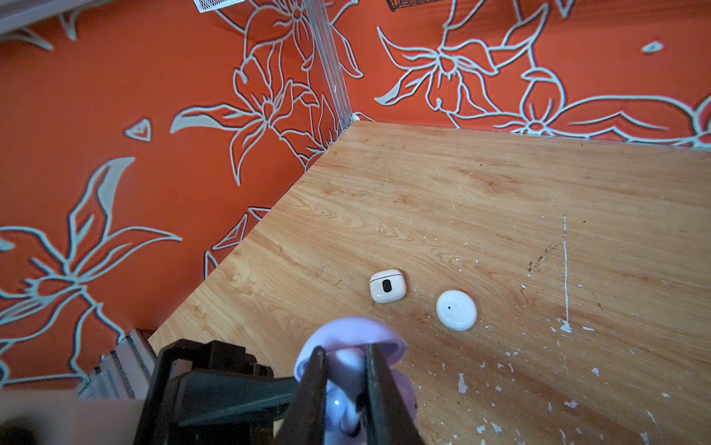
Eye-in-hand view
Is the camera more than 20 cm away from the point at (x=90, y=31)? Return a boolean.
True
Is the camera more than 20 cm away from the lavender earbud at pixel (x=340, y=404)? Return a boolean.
False
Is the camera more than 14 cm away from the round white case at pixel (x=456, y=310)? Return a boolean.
True
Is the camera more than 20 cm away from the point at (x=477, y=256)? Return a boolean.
True
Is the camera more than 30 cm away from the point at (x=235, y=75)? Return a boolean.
True
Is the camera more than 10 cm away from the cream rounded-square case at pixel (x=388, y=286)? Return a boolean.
True
